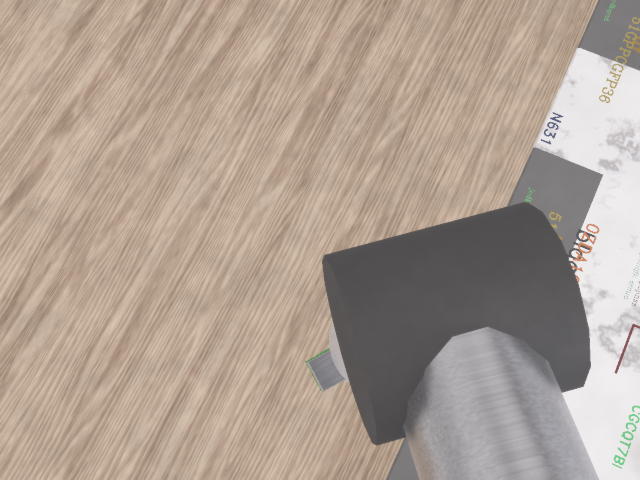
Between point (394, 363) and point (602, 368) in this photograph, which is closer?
point (394, 363)

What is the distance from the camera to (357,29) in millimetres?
2096

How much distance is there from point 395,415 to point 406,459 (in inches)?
19.93

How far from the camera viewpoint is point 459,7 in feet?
6.938

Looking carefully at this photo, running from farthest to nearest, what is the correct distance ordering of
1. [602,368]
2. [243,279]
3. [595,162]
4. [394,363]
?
[243,279] > [595,162] > [602,368] > [394,363]

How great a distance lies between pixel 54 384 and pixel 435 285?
1.569 meters

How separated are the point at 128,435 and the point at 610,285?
1.112 metres

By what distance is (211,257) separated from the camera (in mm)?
1902

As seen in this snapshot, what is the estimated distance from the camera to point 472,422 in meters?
0.333

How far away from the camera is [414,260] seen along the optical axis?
36.6 cm

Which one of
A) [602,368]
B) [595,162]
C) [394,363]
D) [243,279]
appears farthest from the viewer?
[243,279]

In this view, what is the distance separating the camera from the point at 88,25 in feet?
6.914

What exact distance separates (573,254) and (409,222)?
1.011 metres

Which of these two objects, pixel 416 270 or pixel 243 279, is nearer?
pixel 416 270

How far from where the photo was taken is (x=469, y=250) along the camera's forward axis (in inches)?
14.41

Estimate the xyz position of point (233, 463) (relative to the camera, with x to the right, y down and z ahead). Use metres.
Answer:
(-0.156, 0.403, 1.752)

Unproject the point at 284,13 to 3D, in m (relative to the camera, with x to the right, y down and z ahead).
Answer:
(-0.077, -0.493, 2.114)

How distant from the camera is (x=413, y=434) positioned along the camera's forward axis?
0.354m

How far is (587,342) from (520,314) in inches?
1.14

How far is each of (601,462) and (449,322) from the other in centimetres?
55.4

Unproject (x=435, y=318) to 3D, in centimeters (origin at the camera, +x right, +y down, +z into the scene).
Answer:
(4.2, 2.9, 35.3)

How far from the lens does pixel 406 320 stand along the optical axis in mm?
353

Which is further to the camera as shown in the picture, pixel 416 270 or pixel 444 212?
pixel 444 212
